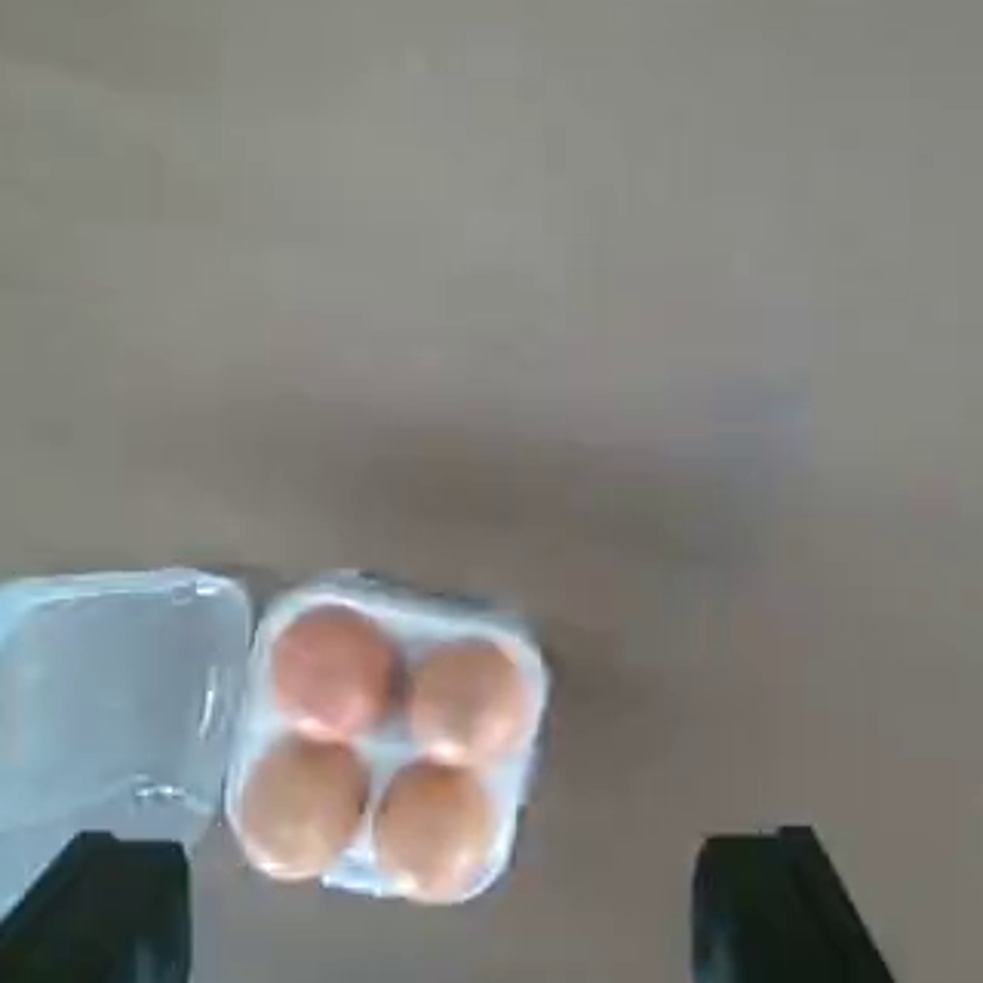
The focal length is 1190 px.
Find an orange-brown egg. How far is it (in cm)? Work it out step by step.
Pixel: (336, 668)
Opposite edges: (288, 626), (379, 717)
Size in the image = sqrt((379 - 288)^2 + (717 - 626)^2) = 129 px
Real size ≈ 4.3 cm
Depth = focal length * real size / size in the image = 1190 * 4.3 / 129 = 39.7 cm
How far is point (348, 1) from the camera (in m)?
0.41
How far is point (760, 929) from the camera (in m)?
0.11
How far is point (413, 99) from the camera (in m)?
0.41
